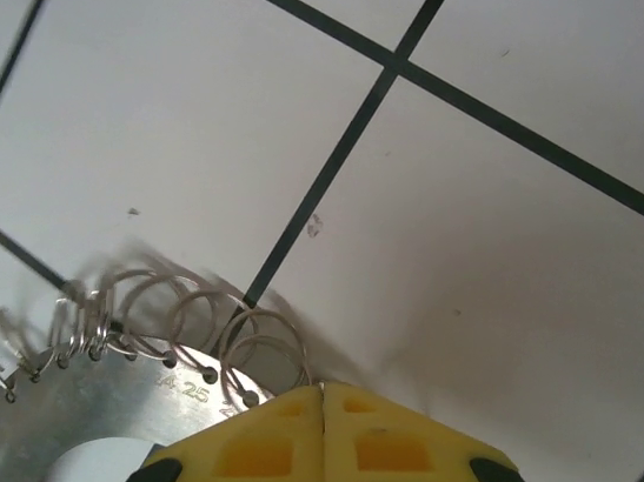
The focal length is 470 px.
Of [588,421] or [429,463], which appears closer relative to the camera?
[429,463]

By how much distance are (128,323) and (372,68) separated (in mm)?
95

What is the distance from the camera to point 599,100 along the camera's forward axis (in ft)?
0.340

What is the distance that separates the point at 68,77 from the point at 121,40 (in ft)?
0.064

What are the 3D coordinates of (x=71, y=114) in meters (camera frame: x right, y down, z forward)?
(-0.072, -0.036, 0.131)

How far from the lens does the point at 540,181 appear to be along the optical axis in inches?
4.21

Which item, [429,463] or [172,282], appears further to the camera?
[172,282]

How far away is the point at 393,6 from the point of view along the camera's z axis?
11.2 cm

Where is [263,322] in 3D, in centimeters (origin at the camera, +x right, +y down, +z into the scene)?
(-1.5, 2.1, 12.2)

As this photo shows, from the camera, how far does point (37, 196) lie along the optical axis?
0.135m

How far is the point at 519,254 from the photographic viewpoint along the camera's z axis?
0.357ft

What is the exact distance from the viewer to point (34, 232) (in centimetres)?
13.5

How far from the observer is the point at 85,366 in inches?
5.27

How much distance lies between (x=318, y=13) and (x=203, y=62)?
0.108 feet

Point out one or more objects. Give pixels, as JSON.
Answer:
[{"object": "keyring", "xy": [54, 403]}]

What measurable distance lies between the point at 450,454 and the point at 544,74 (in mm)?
86

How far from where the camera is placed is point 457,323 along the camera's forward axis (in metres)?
0.112

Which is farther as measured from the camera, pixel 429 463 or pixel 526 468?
pixel 526 468
